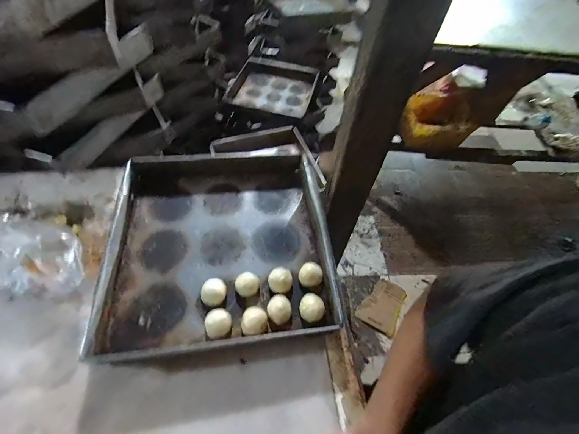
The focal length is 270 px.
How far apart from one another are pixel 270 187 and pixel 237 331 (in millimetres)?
368

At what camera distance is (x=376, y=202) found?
184.9 centimetres

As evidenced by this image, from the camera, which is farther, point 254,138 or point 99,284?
point 254,138

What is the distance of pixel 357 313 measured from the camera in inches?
56.92

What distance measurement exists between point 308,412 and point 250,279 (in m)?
0.234

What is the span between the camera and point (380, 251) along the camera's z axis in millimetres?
1661

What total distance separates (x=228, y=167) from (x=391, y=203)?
1443 millimetres

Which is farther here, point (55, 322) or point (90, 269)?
point (90, 269)

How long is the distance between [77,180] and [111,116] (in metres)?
0.186

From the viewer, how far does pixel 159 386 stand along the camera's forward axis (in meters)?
0.422

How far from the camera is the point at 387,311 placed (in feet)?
4.774

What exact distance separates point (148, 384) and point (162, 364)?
0.032 m

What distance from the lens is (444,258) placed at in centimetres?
178.9

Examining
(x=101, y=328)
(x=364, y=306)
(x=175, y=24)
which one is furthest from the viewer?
(x=364, y=306)

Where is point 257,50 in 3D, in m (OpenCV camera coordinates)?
(-0.202, -1.066, 1.727)

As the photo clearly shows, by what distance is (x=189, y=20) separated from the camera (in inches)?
42.59

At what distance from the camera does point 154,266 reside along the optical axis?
1.756 feet

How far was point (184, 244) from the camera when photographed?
564mm

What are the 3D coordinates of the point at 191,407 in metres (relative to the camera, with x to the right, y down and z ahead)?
(-0.151, 0.294, 0.418)

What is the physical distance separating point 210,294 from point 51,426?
0.283 meters

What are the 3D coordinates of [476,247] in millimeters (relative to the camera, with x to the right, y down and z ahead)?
(1196, 198, 1735)

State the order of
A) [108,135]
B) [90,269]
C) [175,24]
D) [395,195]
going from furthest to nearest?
1. [395,195]
2. [175,24]
3. [108,135]
4. [90,269]
